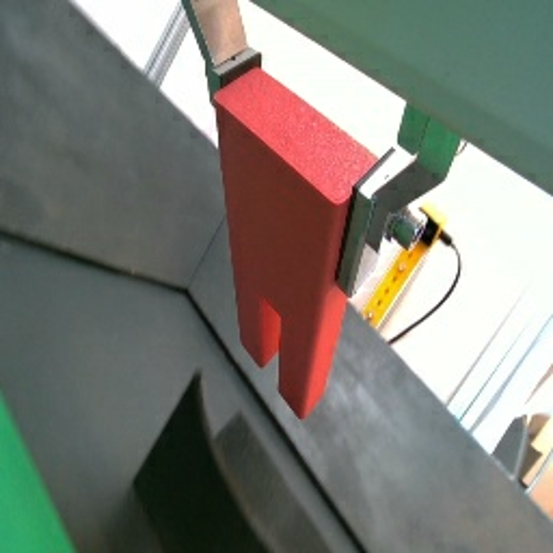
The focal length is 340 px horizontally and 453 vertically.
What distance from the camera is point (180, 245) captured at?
0.50m

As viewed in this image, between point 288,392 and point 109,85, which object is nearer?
point 288,392

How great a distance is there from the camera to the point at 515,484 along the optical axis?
423 mm

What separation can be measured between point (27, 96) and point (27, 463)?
0.29 m

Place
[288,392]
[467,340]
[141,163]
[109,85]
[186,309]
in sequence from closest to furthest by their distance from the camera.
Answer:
[288,392]
[109,85]
[141,163]
[186,309]
[467,340]

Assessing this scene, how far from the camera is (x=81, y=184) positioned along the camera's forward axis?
1.192 ft

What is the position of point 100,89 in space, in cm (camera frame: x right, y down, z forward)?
(-19.6, -16.4, 38.8)

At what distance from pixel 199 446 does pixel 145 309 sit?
0.23m

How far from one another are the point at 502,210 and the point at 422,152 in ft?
1.92

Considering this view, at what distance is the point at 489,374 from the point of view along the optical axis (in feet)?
1.66

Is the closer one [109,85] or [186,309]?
[109,85]

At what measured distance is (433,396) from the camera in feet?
1.56

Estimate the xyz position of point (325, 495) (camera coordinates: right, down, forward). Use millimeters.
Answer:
(64, 190, 393)

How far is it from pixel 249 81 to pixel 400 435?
410mm

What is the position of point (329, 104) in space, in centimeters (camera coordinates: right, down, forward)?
(13.2, -28.9, 74.7)

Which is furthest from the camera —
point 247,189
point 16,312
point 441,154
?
point 16,312

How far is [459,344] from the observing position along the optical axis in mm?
558

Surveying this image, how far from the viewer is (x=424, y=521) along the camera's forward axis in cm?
38.6

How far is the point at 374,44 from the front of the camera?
0.232 feet

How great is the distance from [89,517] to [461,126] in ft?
0.74

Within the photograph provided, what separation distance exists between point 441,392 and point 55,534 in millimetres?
571

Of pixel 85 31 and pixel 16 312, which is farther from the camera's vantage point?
pixel 85 31

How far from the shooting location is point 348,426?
1.424ft
